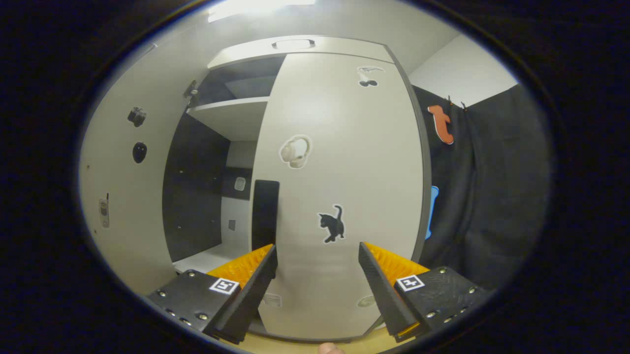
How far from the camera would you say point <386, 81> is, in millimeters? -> 239
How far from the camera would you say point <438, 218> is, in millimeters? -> 602
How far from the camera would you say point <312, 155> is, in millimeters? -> 217
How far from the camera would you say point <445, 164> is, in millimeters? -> 625
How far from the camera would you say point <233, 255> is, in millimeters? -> 409
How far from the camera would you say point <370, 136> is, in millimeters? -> 221
